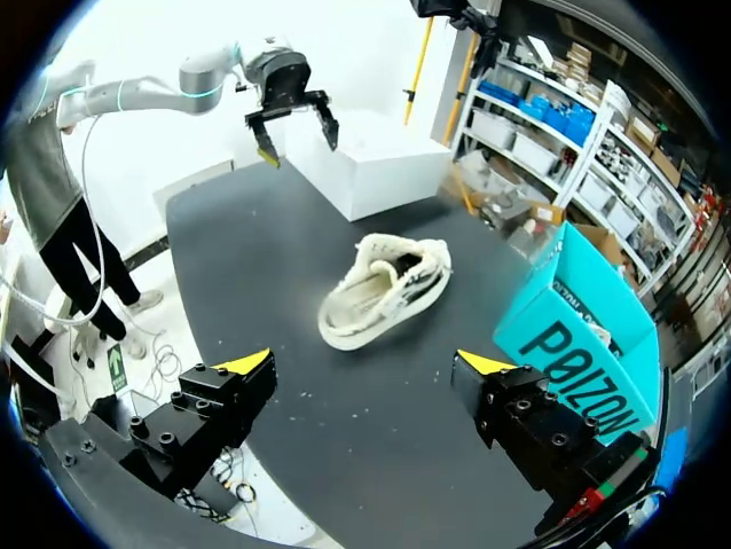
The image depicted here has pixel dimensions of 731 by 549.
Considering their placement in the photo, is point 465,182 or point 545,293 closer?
point 545,293

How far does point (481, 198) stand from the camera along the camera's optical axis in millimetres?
1887

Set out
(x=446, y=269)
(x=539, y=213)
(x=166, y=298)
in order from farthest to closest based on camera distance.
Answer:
(x=539, y=213)
(x=166, y=298)
(x=446, y=269)

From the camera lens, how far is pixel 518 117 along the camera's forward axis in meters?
1.701

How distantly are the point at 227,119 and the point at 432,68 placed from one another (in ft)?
5.408

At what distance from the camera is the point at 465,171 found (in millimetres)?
2244

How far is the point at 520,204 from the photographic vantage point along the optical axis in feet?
5.089

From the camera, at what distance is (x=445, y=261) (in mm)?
385

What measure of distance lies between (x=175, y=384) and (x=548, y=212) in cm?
261.1

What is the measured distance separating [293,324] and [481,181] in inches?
96.15

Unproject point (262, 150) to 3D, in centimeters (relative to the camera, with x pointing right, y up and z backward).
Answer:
(-14.0, 16.8, -27.8)

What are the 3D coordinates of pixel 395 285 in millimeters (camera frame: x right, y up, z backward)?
(39, -15, -313)

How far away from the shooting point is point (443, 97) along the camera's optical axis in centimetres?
169.4

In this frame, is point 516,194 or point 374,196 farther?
point 516,194

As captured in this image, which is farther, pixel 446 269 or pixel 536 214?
pixel 536 214

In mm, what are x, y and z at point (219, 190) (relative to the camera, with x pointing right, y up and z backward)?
(-392, 222, -536)

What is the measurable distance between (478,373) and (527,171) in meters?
2.654

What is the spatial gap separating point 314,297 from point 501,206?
168.9 centimetres

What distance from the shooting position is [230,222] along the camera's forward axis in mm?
465

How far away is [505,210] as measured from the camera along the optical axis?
5.009 feet

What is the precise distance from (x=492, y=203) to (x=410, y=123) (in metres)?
1.018

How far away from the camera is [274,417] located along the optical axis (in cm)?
25.5

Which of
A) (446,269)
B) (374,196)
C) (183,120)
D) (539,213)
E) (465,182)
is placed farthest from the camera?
(465,182)
